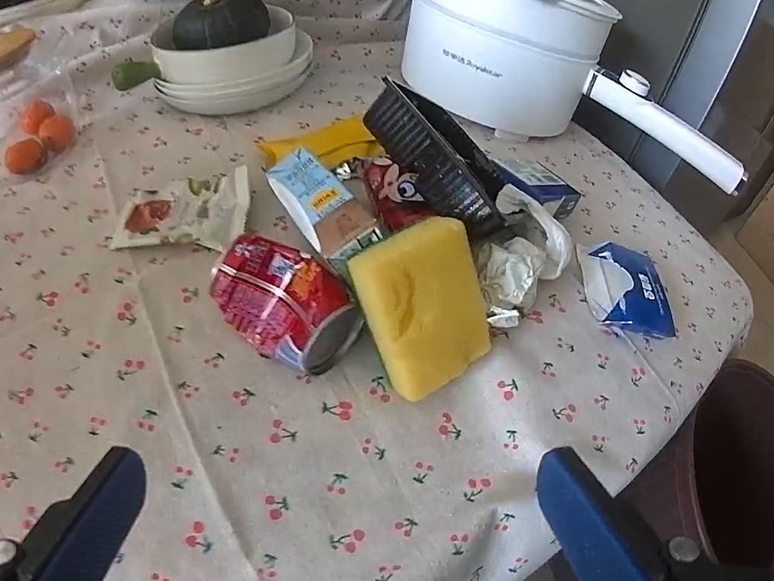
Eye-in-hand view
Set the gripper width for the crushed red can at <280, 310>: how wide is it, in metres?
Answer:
0.089 metres.
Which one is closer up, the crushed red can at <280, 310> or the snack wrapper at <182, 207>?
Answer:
The crushed red can.
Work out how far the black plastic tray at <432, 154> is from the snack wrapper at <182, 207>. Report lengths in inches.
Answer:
7.8 inches.
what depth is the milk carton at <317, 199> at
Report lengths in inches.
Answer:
10.9 inches.
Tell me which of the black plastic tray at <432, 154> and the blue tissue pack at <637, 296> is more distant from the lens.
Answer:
The blue tissue pack.
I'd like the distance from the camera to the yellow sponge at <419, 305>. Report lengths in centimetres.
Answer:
23.8 centimetres.
